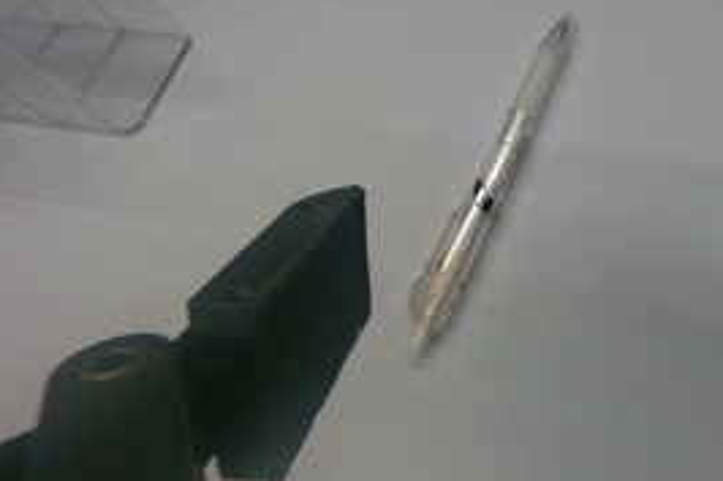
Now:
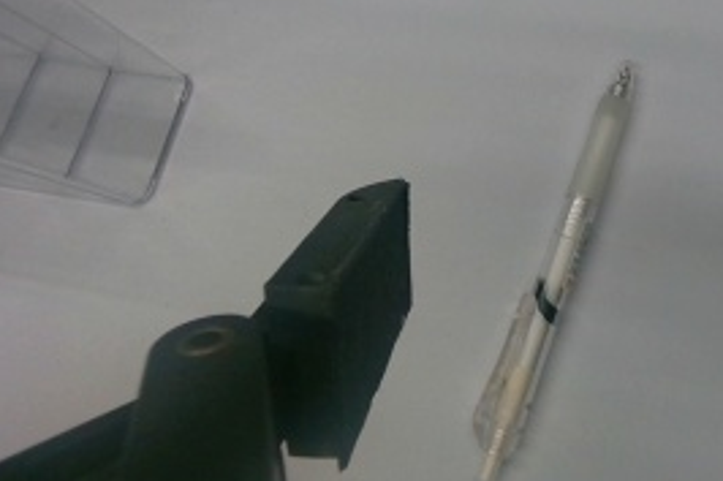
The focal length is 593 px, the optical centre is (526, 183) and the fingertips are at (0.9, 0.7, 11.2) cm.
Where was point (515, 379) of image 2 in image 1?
[449, 261]
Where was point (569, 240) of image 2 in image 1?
[508, 146]
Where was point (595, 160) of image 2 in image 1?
[535, 83]
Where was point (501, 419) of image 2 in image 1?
[435, 294]
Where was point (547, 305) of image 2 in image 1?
[484, 200]
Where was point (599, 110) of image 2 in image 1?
[541, 47]
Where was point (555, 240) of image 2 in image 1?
[496, 148]
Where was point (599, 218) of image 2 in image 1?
[536, 134]
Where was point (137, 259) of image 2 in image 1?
[119, 179]
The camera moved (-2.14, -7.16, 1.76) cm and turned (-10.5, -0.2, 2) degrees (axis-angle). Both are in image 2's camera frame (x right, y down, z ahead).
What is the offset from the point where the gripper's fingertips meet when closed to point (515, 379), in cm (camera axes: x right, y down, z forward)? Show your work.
In image 1: (449, 261)
Lens distortion: small
Corrected for the turn = (449, 261) rotated by (10.5, 0.2, -2) degrees = (453, 154)
Shift in y = 154 - 379 = -225 px
Pixels from centre = 154 - 183 = -29 px
Depth = (focal length * move down - pixels from centre * move ahead) / shift = (593 * (-7.16) - (-29) * 1.76) / (-225) = (-4245.88 - (-51.04)) / (-225) = -4194.84 / (-225) = 18.6 cm
Right of the camera = (x - centre x) * depth / focal length = (515 - 526) * 18.6 / 593 = -0.3 cm
Down from the camera = (y - centre y) * depth / focal length = (379 - 183) * 18.6 / 593 = 6.1 cm
Offset = (right, down, depth) - fingertips = (-0.3, 6.1, 18.6) - (0.9, 0.7, 11.2) = (-1.2, 5.4, 7.4) cm
Between the fingers? no
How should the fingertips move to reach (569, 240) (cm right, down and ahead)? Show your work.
In image 1: (508, 146)
Lens distortion: small
Corrected for the turn = (508, 146) rotated by (10.5, 0.2, -2) degrees = (506, 35)
Shift in y = 35 - 240 = -205 px
Pixels from centre = 35 - 183 = -148 px
Depth = (focal length * move down - pixels from centre * move ahead) / shift = (593 * (-7.16) - (-148) * 1.76) / (-205) = (-4245.88 - (-260.48)) / (-205) = -3985.4 / (-205) = 19.4 cm
Right of the camera = (x - centre x) * depth / focal length = (569 - 526) * 19.4 / 593 = 1.4 cm
Down from the camera = (y - centre y) * depth / focal length = (240 - 183) * 19.4 / 593 = 1.9 cm
Offset = (right, down, depth) - fingertips = (1.4, 1.9, 19.4) - (0.9, 0.7, 11.2) = (0.5, 1.2, 8.2) cm
Between the fingers? no
